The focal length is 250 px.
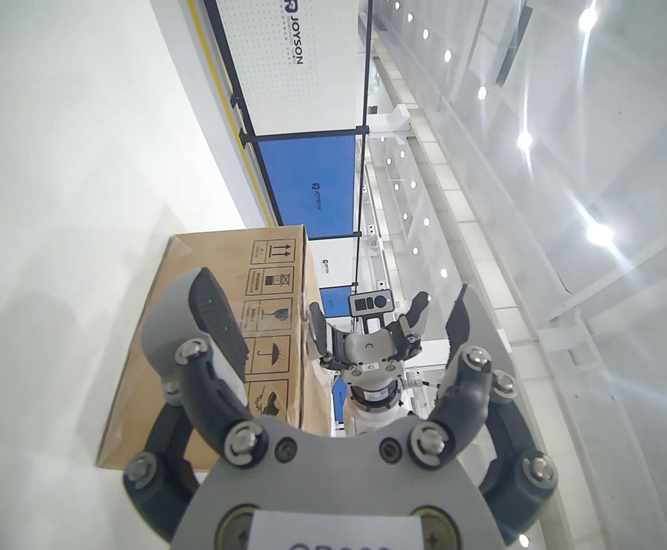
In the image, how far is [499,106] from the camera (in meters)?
5.07

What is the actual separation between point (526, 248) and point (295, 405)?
6.31m

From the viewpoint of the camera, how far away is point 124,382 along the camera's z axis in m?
0.21

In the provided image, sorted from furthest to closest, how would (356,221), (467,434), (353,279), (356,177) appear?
(353,279) > (356,221) > (356,177) > (467,434)

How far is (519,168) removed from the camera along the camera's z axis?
16.277 ft

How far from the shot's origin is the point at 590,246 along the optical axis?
3.87 meters

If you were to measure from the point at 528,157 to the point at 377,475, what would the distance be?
638.9 centimetres

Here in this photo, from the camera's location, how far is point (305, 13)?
5.139ft

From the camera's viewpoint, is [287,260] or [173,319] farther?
[287,260]

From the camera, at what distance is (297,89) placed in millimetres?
1960

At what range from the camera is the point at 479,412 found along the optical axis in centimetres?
6.8

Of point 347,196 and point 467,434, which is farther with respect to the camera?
point 347,196

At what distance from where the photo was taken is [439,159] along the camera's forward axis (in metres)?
6.91

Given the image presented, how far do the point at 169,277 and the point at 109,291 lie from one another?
0.06m

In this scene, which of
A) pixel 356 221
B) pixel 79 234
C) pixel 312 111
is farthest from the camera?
pixel 356 221

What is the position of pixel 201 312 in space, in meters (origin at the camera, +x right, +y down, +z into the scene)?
(-0.048, 0.013, 0.086)

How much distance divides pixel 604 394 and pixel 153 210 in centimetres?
600.4

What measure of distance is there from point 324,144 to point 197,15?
1252 mm

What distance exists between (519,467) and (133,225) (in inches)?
12.84

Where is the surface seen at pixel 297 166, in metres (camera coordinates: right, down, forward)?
(-0.424, -1.107, 2.522)

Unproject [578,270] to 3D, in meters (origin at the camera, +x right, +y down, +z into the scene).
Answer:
(4.177, -0.089, 4.133)

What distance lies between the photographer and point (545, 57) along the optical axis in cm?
378.3

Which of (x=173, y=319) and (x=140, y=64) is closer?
(x=173, y=319)
